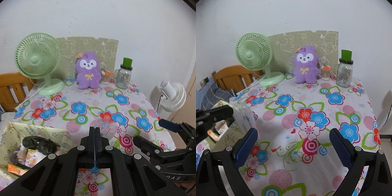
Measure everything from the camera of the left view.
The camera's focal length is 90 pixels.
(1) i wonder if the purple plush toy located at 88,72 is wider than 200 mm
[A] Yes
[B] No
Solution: [B]
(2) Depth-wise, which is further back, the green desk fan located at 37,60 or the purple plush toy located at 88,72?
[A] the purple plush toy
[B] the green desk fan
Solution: [A]
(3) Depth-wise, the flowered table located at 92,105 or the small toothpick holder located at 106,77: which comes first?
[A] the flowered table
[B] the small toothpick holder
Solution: [A]
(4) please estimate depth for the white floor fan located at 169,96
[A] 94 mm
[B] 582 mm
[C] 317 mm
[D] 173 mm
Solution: [B]
